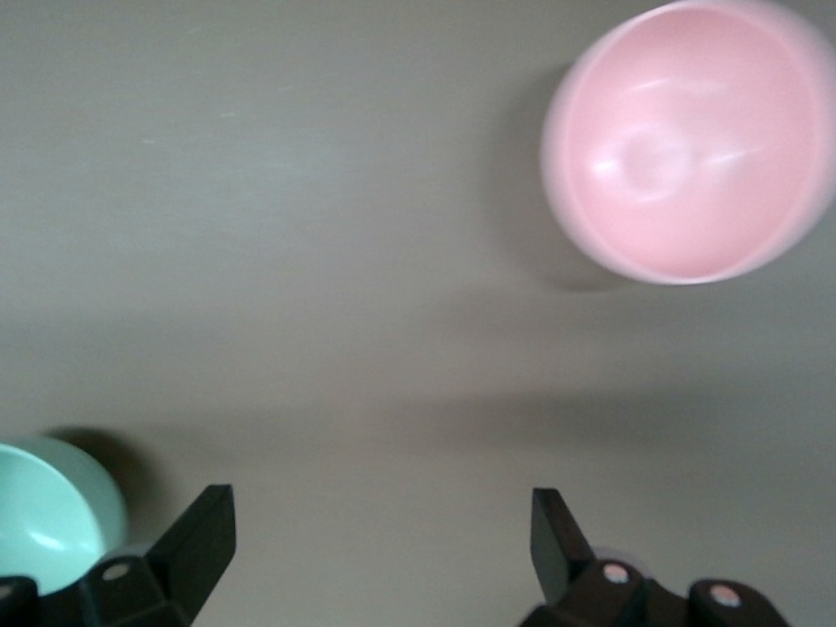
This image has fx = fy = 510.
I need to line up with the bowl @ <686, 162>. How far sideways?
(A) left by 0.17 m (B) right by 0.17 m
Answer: B
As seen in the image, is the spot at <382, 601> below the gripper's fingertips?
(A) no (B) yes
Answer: B
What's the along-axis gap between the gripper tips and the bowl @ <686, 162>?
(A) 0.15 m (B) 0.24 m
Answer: A
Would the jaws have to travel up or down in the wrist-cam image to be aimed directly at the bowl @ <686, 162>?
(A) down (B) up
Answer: B
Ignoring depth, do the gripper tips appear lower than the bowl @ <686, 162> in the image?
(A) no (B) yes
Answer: B
